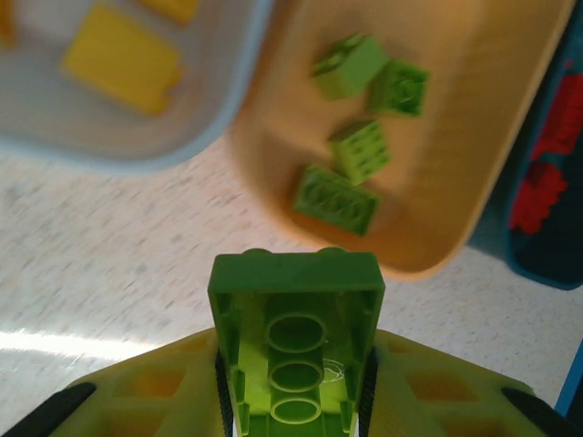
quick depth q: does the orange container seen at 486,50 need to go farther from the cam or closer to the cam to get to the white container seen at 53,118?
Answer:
closer
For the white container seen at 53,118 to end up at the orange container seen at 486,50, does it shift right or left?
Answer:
right
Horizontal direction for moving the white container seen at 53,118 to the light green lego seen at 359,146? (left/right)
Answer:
right
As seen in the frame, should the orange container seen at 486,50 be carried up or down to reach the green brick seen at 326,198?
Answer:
down
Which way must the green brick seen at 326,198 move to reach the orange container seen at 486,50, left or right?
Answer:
right
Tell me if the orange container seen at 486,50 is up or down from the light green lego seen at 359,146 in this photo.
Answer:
up
